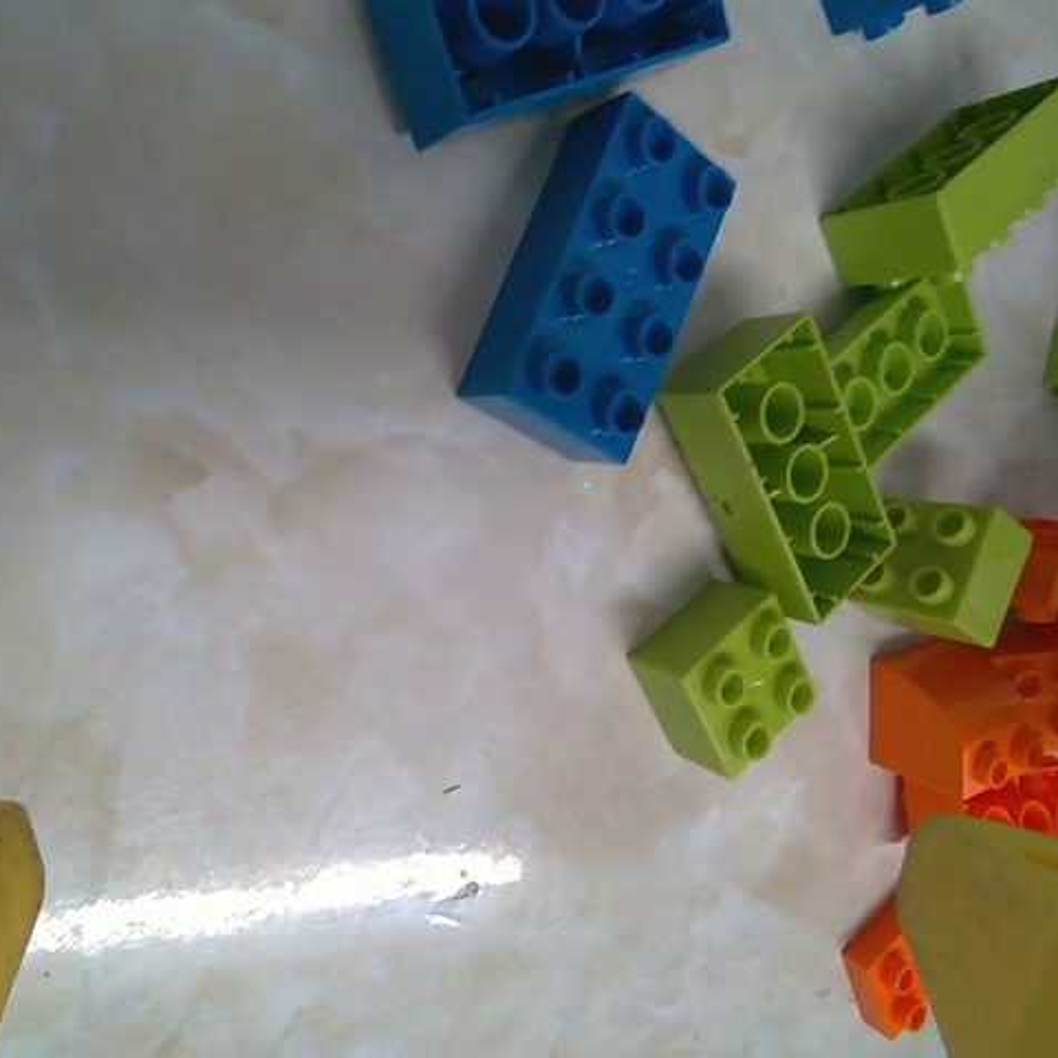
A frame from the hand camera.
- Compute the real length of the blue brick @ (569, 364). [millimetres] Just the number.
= 64
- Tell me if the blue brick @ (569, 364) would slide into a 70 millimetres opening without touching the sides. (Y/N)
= Y
